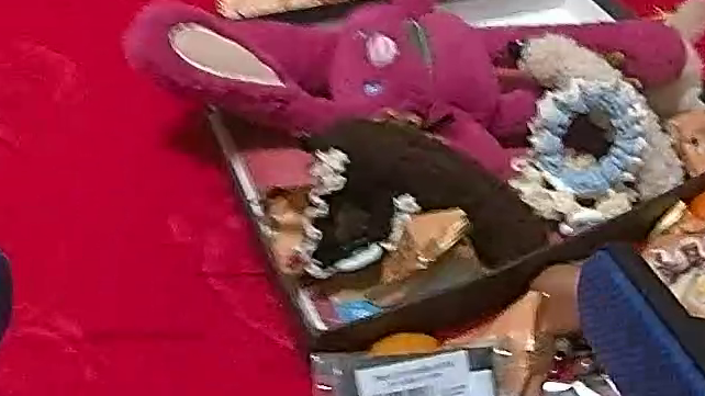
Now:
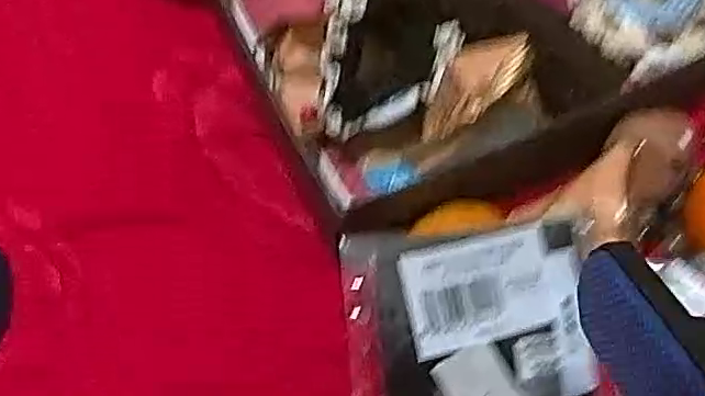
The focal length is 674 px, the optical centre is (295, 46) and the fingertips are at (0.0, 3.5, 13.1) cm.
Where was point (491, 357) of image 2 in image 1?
out of view
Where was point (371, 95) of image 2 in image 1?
[343, 247]
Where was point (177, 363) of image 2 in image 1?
out of view
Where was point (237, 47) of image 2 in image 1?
[239, 200]
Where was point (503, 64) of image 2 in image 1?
[446, 229]
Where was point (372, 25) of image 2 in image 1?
[347, 194]
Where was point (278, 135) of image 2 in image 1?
[269, 274]
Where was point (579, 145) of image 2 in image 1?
[506, 290]
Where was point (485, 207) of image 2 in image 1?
[425, 336]
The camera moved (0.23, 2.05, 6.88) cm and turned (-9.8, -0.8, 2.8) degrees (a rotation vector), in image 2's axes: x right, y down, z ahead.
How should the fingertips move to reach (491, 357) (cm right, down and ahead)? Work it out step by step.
In image 1: out of view, so can't triangulate
Depth by eye ≈ 17.1 cm
Right of the camera ≈ 5.6 cm
Down from the camera ≈ 8.8 cm
Offset = (right, down, depth) − fingertips = (5.6, 8.8, 17.1) − (0.0, 3.5, 13.1) = (5.6, 5.3, 4.0) cm
Between the fingers? no
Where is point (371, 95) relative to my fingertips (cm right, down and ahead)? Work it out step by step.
In image 1: (343, 247)
Lens distortion: too large to triangulate
Depth by eye ≈ 22.4 cm
Right of the camera = (x − centre x) × depth ÷ focal length = (371 − 295) × 22.4 ÷ 674 = 2.5 cm
Down from the camera = (y − centre y) × depth ÷ focal length = (95 − 46) × 22.4 ÷ 674 = 1.6 cm
Offset = (right, down, depth) − fingertips = (2.5, 1.6, 22.4) − (0.0, 3.5, 13.1) = (2.5, -1.9, 9.3) cm
Between the fingers? no
